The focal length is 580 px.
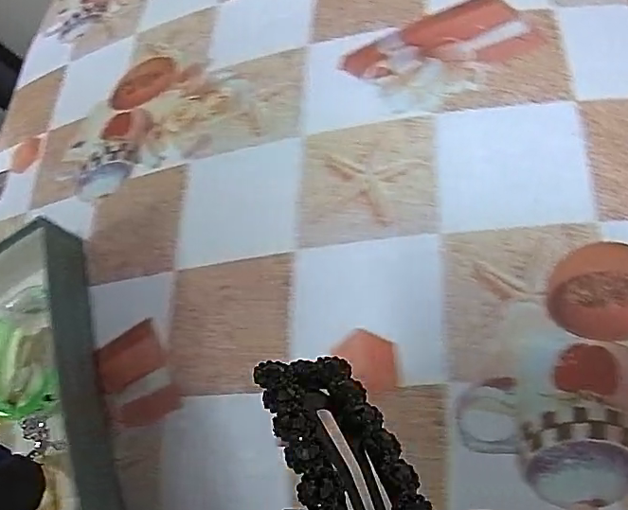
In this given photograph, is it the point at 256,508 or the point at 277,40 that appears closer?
the point at 256,508

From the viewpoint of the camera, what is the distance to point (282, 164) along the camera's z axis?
0.30 metres

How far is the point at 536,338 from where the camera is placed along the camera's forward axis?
217 mm

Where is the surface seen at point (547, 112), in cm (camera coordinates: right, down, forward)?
(10.6, -7.1, 25.3)

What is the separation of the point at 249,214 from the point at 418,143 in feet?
0.29

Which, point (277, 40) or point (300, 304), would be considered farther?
point (277, 40)

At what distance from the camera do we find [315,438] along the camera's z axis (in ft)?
0.43

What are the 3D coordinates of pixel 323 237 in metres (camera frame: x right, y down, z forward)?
(0.004, -0.008, 0.270)

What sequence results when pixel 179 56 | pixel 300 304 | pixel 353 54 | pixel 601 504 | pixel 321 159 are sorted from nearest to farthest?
pixel 601 504, pixel 300 304, pixel 321 159, pixel 353 54, pixel 179 56

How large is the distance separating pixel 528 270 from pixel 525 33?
134mm

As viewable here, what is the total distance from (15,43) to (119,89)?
32.25 inches

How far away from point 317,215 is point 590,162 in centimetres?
12.7

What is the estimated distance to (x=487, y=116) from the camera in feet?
0.86

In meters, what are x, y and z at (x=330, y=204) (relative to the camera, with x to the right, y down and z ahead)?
(0.007, -0.024, 0.275)

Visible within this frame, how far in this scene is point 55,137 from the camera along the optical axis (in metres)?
0.39

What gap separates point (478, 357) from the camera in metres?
0.22

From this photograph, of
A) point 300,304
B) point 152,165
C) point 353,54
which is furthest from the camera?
point 152,165

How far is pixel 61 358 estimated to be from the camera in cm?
26.6

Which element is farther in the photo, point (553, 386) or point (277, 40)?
point (277, 40)

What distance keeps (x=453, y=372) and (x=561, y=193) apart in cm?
9.1

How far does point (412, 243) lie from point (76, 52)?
32.8cm

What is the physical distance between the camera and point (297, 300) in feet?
0.86

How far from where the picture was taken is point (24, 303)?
31.7cm
